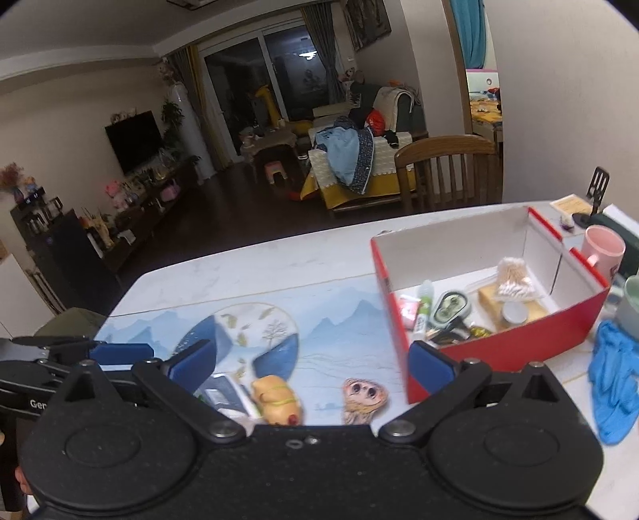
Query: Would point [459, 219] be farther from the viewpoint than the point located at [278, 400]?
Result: Yes
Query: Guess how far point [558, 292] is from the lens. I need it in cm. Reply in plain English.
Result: The range from the camera to point [558, 292] is 33.9 cm.
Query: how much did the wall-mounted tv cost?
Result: i can't tell what the tv cost from a photo.
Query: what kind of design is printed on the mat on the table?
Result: it has a pale blue scene with mountain shapes on it.
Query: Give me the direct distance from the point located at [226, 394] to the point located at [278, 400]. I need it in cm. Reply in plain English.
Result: Measured in 3D, the distance from the point located at [226, 394] to the point located at [278, 400] is 7.2 cm.
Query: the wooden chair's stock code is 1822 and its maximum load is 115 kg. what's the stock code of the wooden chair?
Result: it's 1822
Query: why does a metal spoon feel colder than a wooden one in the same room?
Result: metal conducts heat away from your hand faster than wood does.
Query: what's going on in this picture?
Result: a black robot gripper is in front of a white table holding an open box, small toys, a pink mug and blue gloves, with a living room behind it.
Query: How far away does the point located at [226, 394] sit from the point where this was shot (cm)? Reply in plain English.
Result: The point located at [226, 394] is at a depth of 34.4 cm.
